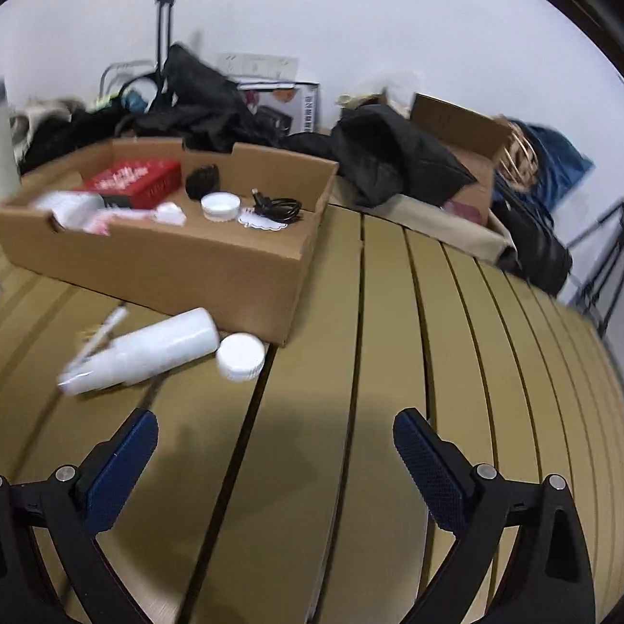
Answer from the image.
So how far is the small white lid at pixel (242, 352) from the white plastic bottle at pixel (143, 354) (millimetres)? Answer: 58 millimetres.
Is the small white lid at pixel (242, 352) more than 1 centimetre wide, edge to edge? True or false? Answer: True.
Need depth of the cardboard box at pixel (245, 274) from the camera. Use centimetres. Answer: 16 centimetres.
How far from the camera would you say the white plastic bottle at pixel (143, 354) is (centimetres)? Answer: 15 centimetres.
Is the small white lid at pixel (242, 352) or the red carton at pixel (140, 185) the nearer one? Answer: The small white lid.
